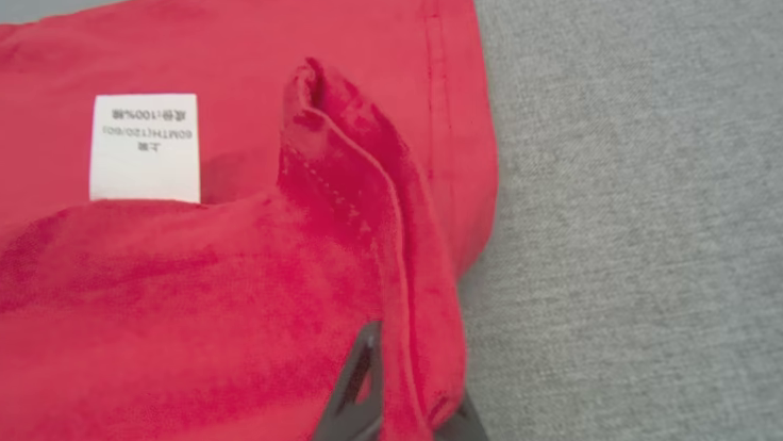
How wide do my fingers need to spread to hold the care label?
1.1 inches.
